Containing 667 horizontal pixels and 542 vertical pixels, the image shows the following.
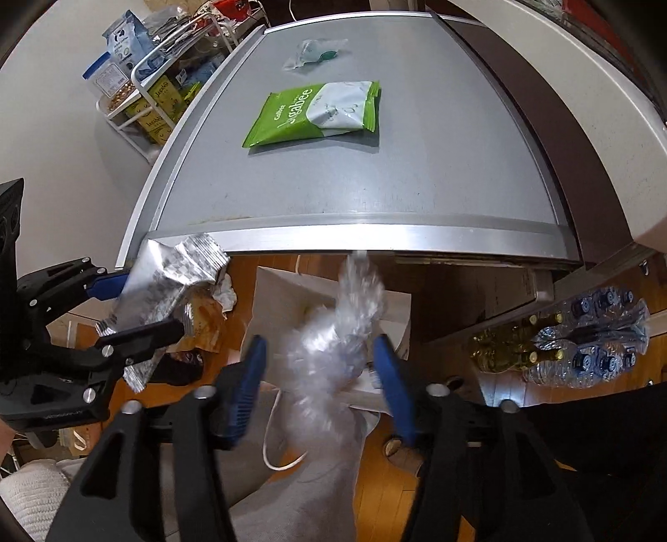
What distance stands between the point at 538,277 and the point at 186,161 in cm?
35.6

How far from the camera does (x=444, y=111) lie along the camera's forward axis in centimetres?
17.3

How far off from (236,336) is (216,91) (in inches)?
33.04

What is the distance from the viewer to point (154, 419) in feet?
0.214

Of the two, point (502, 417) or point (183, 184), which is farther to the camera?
point (183, 184)

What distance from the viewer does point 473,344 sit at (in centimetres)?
72.2

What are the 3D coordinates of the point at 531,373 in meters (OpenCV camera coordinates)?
(0.668, 0.291, 0.573)

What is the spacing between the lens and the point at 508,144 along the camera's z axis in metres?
0.150

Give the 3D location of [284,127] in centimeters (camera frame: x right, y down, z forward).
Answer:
(-3.0, -12.6, 18.2)

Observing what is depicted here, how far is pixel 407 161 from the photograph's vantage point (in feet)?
0.540

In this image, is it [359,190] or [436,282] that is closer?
[359,190]

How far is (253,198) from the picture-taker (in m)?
0.186

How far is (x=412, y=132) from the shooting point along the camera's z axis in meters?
0.172

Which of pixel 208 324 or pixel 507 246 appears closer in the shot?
pixel 507 246

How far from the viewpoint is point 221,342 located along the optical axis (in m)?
0.934

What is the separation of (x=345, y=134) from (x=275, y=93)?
113 mm

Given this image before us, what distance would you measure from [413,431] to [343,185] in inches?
6.09
